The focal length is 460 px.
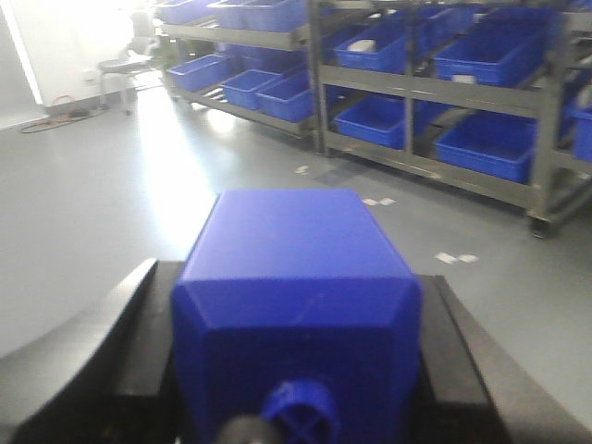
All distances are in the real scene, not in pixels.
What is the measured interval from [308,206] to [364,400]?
4.8 centimetres

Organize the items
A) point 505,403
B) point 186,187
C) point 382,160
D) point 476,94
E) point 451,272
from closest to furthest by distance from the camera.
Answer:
point 505,403 → point 451,272 → point 476,94 → point 382,160 → point 186,187

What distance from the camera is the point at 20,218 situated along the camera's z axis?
2.457 metres

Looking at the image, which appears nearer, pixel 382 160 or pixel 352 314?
pixel 352 314

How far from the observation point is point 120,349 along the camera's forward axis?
8.3 cm

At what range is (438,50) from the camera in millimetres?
2394

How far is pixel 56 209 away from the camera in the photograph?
99.00 inches

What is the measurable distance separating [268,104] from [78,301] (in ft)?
5.540

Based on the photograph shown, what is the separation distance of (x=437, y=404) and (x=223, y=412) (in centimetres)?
3.4

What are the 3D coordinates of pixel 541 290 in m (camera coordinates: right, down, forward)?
(0.900, 0.314, 1.585)

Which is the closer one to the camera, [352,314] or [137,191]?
[352,314]

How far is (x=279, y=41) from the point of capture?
2.688m

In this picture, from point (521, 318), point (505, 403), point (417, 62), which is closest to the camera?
point (505, 403)

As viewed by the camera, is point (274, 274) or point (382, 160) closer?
point (274, 274)

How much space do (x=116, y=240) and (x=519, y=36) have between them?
206.8cm

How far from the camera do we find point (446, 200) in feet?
7.223

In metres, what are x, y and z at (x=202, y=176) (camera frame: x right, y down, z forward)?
(-0.492, -0.150, 2.749)

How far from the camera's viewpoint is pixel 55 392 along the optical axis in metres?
0.063

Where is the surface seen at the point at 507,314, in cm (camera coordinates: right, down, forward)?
(74.2, 37.5, 150.6)

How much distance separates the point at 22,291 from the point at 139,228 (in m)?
0.564

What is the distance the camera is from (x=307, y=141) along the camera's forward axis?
10.223 feet

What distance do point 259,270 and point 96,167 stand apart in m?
3.218

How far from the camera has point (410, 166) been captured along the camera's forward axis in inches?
90.93
